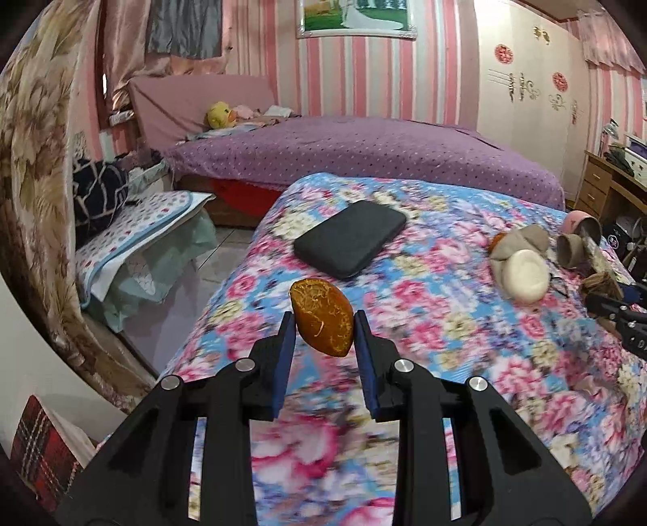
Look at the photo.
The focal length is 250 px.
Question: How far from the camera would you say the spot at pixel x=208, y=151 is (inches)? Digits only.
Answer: 41.7

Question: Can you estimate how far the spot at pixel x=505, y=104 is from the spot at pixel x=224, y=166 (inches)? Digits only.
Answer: 95.7

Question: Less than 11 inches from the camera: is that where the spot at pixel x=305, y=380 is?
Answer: yes

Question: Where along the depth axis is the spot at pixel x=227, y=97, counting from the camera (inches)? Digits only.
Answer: 67.3

